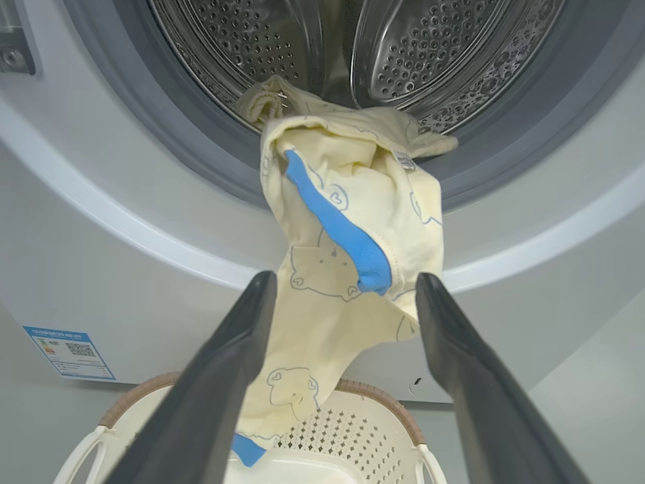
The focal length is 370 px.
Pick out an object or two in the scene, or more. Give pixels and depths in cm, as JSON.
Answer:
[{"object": "steel drum", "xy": [433, 38], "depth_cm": 49.6}, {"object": "clothes", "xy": [345, 215], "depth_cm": 25.4}, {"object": "blue label sticker", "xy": [70, 352], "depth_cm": 40.2}]

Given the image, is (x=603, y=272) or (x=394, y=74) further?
(x=394, y=74)

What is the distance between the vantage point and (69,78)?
8.73 inches

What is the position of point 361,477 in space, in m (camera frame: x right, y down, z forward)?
(0.042, 0.249, 0.387)

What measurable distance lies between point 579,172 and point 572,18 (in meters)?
0.107

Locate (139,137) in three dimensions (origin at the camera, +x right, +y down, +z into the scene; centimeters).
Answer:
(-12.2, -7.0, 24.7)

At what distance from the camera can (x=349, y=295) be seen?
0.950 ft

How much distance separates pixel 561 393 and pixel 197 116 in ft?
2.010

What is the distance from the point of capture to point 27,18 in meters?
0.200

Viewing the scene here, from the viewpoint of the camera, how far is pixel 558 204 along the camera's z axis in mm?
268

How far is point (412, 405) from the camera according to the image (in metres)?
0.498

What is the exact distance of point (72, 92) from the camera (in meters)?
0.228

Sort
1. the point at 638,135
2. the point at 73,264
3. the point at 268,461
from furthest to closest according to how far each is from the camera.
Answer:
1. the point at 268,461
2. the point at 73,264
3. the point at 638,135

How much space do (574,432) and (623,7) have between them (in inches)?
21.12

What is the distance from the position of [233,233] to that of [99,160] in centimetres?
10.7

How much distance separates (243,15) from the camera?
0.506m

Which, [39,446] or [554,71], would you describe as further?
[39,446]

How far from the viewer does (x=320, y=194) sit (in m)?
0.250
